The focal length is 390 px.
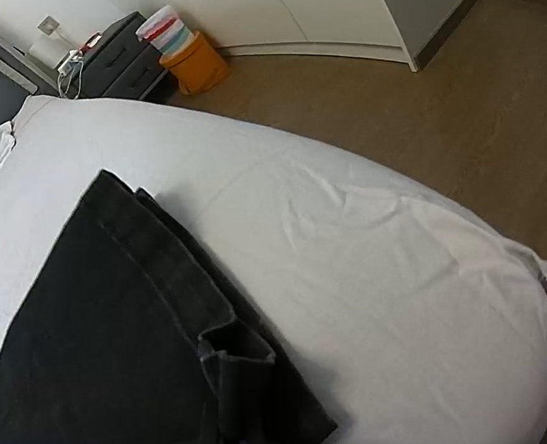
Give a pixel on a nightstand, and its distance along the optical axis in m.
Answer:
[123, 60], 1.579 m

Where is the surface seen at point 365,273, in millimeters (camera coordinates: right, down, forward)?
(34, 18, 137)

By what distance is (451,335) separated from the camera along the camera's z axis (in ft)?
0.362

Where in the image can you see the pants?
(104, 354)

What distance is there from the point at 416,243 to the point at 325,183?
0.177ft

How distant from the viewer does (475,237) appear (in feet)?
0.417

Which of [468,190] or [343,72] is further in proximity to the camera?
[343,72]

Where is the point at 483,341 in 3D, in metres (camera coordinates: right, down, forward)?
(0.068, 0.034, 0.104)

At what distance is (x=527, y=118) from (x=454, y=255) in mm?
852

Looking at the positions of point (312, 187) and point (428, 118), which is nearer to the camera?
point (312, 187)

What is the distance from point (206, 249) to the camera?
18.3 centimetres

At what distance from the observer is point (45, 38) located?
1.603 m

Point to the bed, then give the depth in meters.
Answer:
[385,279], 0.132 meters

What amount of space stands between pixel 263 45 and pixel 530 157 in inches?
44.30

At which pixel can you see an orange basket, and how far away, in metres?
(198,67), 1.587 metres

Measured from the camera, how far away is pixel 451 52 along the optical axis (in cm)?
97.2

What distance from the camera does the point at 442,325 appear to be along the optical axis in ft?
0.373

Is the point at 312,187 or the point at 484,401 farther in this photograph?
the point at 312,187

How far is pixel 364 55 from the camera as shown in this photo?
1139 millimetres

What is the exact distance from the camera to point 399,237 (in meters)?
0.139

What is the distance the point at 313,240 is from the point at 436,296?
0.056 m
